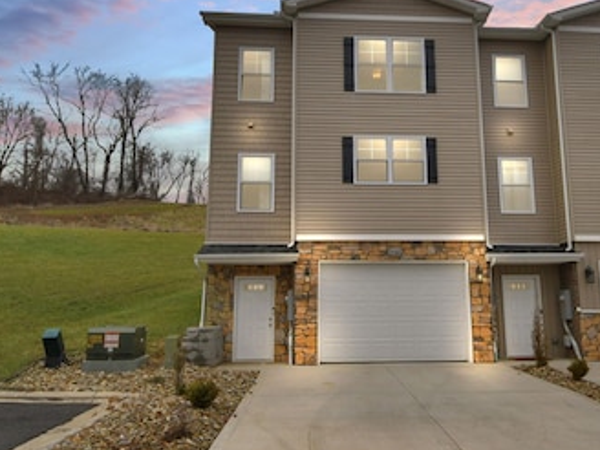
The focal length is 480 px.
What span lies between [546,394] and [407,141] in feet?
25.1

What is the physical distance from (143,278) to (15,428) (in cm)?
1365

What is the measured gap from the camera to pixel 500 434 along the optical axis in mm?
6645

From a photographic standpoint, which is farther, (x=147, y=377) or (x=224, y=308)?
(x=224, y=308)

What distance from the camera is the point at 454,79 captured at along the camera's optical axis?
13952mm

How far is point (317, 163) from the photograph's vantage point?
44.7 ft

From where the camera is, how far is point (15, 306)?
1717 centimetres

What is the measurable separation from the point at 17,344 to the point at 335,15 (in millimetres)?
12996

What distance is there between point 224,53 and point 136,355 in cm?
887

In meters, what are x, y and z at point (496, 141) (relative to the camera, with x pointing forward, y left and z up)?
(14.22, -6.12, 2.58)

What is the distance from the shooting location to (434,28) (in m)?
14.2

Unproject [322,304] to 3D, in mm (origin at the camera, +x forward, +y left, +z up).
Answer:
(13204, -694, -2184)

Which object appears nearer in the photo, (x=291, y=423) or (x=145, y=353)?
(x=291, y=423)

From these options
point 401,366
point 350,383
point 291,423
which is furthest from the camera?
point 401,366

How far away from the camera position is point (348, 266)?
43.9ft

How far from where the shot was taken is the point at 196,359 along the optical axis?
12.7 m

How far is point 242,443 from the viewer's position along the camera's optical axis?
21.3 ft

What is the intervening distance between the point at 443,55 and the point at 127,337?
1180cm

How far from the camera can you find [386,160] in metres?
13.7

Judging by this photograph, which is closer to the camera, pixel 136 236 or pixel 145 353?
pixel 145 353

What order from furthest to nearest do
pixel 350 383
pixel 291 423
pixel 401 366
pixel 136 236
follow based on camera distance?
pixel 136 236, pixel 401 366, pixel 350 383, pixel 291 423

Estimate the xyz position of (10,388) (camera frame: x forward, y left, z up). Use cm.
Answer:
(1076, 606, -345)

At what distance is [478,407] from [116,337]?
855 centimetres
